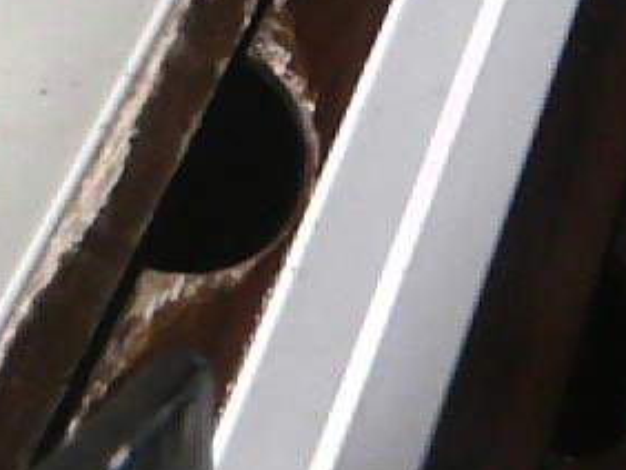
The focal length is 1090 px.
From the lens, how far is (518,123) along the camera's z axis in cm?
16.6

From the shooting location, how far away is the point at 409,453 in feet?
0.525

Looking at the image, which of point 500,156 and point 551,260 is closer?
point 500,156

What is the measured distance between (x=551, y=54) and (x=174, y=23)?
65 mm

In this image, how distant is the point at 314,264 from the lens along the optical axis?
18.0 cm

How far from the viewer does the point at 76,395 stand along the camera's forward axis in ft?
0.588

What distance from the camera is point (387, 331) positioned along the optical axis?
0.158 meters

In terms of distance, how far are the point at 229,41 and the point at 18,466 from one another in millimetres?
75

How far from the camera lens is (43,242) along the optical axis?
18.5 centimetres

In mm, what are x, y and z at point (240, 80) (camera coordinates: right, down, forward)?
(-13, -27, 194)

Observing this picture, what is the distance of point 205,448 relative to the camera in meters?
0.116

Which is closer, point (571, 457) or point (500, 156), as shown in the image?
point (500, 156)

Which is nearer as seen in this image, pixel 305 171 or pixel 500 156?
pixel 500 156

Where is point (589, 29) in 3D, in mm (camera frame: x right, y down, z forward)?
(54, -40, 209)

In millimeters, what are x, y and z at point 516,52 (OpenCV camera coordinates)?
(32, -28, 167)

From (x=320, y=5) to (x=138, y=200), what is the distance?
0.048m

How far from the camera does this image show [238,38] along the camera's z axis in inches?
7.51

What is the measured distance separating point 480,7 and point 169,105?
56 millimetres

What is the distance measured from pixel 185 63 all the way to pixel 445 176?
0.171 ft

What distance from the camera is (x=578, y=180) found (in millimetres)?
204

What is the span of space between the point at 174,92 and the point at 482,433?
8.0 centimetres
